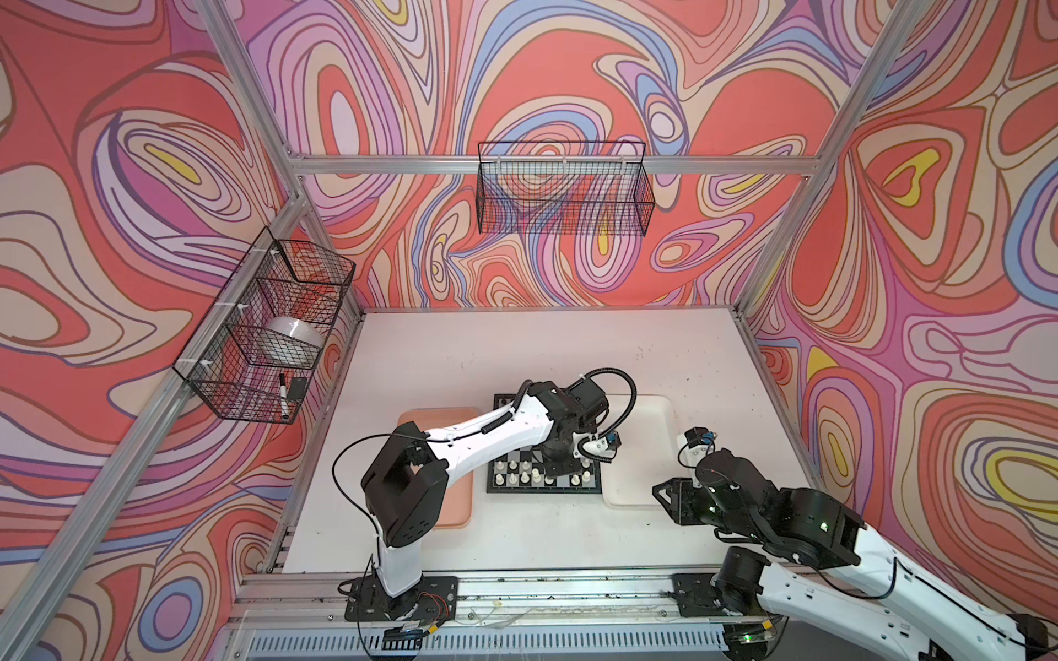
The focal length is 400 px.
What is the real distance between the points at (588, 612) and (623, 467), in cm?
29.1
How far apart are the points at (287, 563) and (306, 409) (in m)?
0.352
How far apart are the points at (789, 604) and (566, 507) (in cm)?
40.7
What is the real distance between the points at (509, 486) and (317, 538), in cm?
40.3
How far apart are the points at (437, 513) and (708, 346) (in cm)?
92.7
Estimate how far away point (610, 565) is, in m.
0.793
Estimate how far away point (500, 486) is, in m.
0.865
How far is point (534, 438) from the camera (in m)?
0.577
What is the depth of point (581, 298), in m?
1.267
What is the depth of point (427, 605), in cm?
73.3
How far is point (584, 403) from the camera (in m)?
0.666
